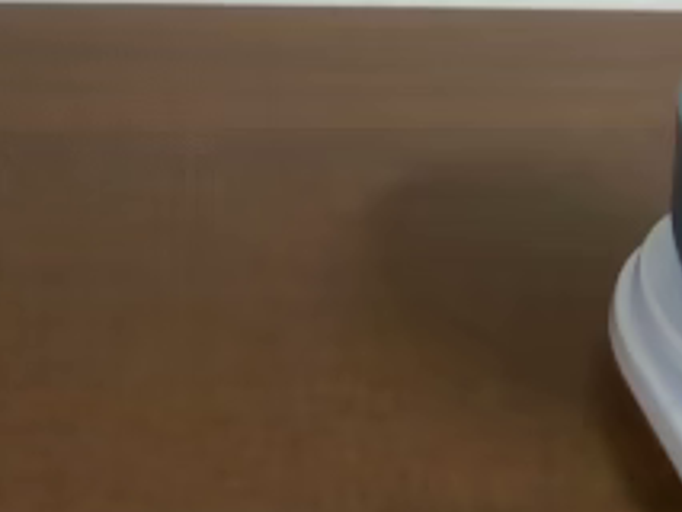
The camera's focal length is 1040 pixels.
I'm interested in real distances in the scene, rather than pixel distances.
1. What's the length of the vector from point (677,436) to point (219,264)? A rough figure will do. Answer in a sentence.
They're about 17 cm apart.
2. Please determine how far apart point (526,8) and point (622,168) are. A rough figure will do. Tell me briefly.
19 cm or so.
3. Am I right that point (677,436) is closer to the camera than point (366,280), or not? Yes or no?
Yes
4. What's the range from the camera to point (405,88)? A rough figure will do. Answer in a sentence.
It's roughly 55 cm from the lens.
